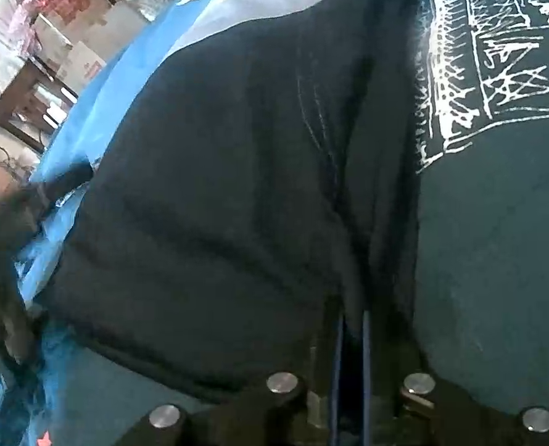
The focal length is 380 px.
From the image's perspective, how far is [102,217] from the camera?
0.206 metres

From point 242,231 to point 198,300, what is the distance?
33 millimetres

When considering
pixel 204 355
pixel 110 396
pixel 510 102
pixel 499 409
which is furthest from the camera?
pixel 110 396

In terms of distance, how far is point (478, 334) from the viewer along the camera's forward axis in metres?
0.076

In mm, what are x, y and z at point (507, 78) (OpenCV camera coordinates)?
(77, -50, 104)

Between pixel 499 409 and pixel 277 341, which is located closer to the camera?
pixel 499 409

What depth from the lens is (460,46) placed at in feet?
0.432

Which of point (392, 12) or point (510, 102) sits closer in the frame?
point (510, 102)

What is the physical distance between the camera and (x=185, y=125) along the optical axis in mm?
197

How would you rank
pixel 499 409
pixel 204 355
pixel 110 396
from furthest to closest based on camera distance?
pixel 110 396
pixel 204 355
pixel 499 409

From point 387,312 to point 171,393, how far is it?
0.338ft

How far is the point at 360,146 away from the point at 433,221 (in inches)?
1.81

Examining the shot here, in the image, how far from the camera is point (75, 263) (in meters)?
0.208

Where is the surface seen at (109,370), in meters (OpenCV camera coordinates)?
(-0.093, 0.078, 0.183)

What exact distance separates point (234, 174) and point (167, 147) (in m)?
0.057

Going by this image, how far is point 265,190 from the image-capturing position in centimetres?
15.0

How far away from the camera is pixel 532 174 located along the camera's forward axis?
83 mm

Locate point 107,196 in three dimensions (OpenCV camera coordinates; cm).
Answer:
(-9.9, -1.5, 20.9)

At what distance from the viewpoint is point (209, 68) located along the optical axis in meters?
0.209

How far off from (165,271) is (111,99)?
0.539 meters

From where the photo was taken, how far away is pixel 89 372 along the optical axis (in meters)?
0.195

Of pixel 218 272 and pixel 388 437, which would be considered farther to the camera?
pixel 218 272

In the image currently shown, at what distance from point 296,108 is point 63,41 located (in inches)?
74.15
